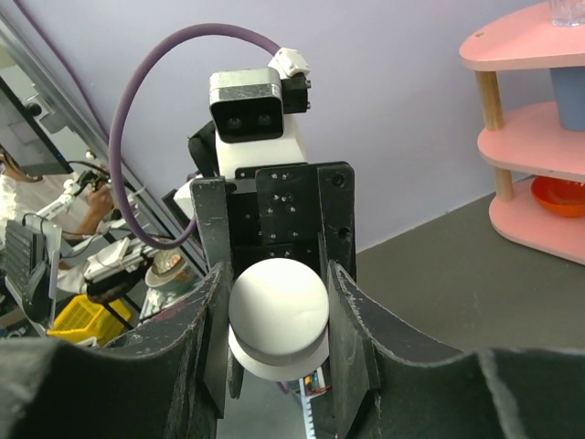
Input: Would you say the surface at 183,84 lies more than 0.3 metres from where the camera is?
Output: yes
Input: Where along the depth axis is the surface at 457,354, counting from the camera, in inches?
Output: 2.5 inches
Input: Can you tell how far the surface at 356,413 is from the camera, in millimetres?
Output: 76 millimetres
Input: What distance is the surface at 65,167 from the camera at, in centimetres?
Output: 53.9 centimetres
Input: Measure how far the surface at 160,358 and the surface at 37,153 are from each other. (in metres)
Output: 0.653 metres
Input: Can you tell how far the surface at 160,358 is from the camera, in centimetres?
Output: 5.6 centimetres
